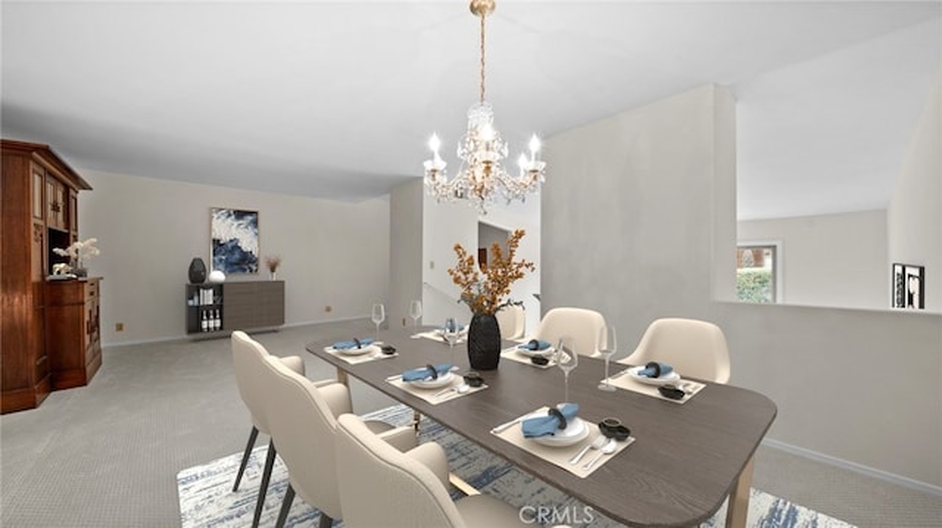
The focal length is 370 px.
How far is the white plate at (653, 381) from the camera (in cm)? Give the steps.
Edge pixels: (626, 372), (680, 381)
True span: about 22.4 cm
Apparent span = sqrt((680 - 626)^2 + (381 - 372)^2) = 55 px
Distance = focal length * true span / apparent span = 370 * 22.4 / 55 = 150.7 cm
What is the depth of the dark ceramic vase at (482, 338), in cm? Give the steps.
Edge pixels: (484, 312), (484, 371)
True span: about 27.4 cm
Apparent span = 371 - 312 = 59 px
Distance = focal length * true span / apparent span = 370 * 27.4 / 59 = 171.8 cm
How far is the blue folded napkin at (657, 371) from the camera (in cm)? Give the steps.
Edge pixels: (639, 369), (673, 372)
True span: about 14.2 cm
Apparent span = sqrt((673 - 639)^2 + (372 - 369)^2) = 34 px
Distance = focal length * true span / apparent span = 370 * 14.2 / 34 = 154.5 cm
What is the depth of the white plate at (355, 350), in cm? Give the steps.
Edge pixels: (325, 351), (380, 349)
True span: about 30.0 cm
Apparent span = sqrt((380 - 325)^2 + (351 - 349)^2) = 55 px
Distance = focal length * true span / apparent span = 370 * 30.0 / 55 = 201.8 cm
